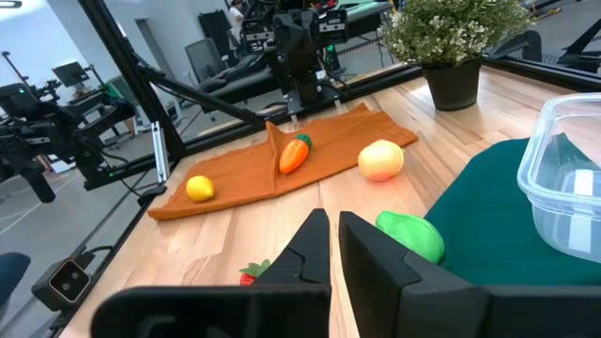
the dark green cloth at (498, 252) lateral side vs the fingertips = right
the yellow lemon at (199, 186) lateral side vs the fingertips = left
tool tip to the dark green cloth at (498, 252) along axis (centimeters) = 11.6
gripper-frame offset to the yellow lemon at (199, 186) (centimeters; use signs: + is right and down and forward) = [-17.4, 14.3, 36.5]
